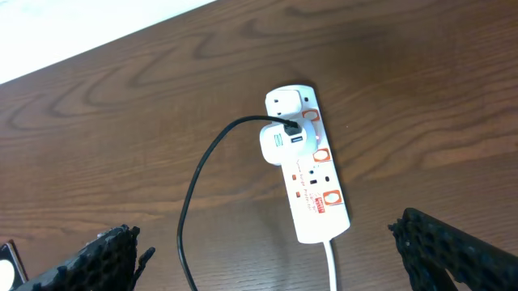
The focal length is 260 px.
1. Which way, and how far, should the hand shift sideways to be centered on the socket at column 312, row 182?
Right: 6.8cm.
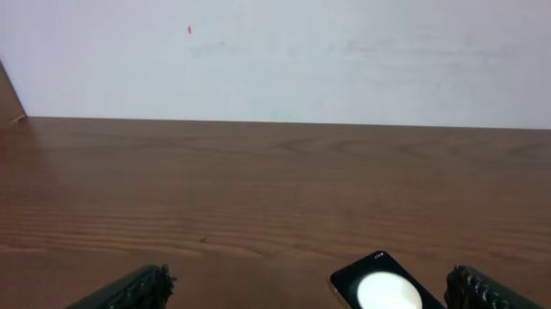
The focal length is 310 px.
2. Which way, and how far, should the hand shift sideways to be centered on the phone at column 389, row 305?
Right: 6.9cm.
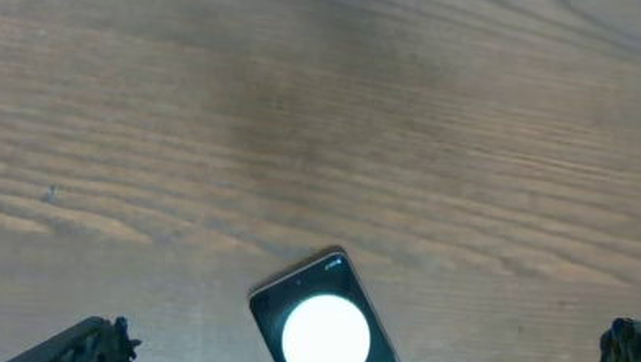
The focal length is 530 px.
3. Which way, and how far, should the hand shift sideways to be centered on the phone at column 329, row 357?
Left: 2.2cm.
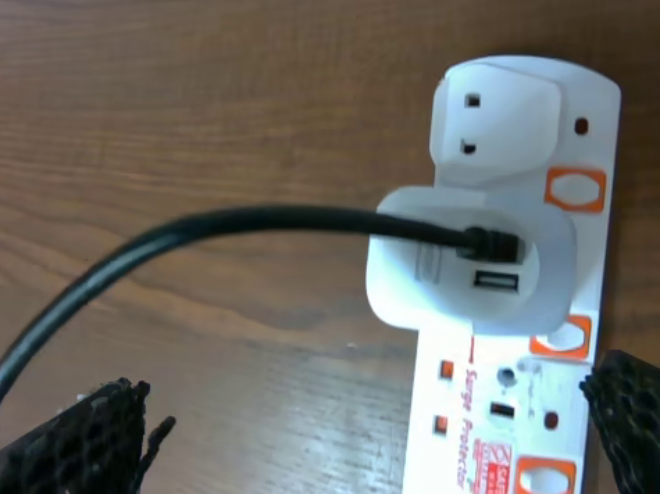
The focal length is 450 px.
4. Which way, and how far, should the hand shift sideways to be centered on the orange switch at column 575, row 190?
Right: 8.3cm.
